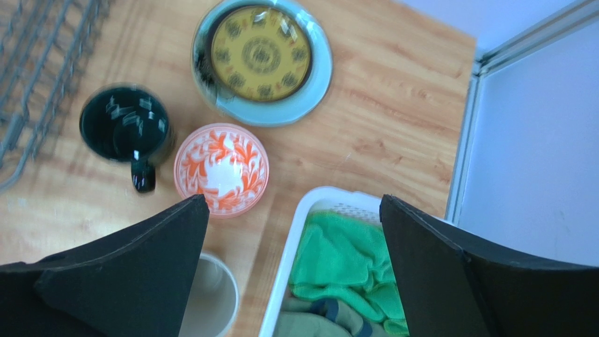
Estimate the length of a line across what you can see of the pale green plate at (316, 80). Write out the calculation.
Actual span ≈ 20.0 cm
Edges: (191, 63), (332, 63)
Span in pixels = 332 - 191 = 141 px
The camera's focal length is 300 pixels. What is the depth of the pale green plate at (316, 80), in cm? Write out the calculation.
Depth = focal length * actual span / span in pixels = 300 * 20.0 / 141 = 42.6 cm
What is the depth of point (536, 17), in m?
0.487
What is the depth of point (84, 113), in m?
0.315
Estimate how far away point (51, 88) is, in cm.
38.6
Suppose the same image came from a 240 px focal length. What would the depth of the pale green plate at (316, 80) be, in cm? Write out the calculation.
Depth = focal length * actual span / span in pixels = 240 * 20.0 / 141 = 34.0 cm
